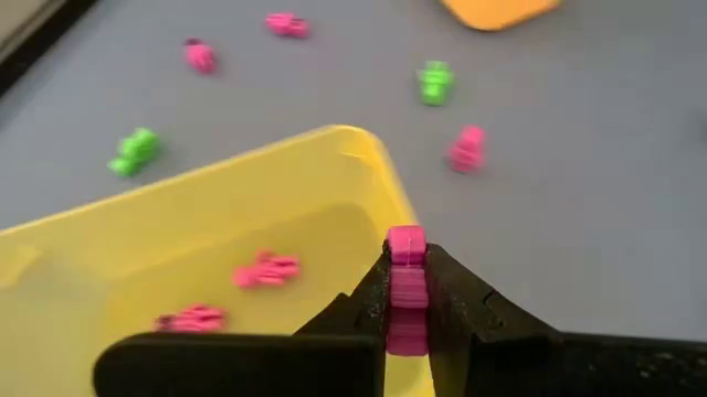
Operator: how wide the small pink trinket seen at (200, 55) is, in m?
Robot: Something like 0.021 m.
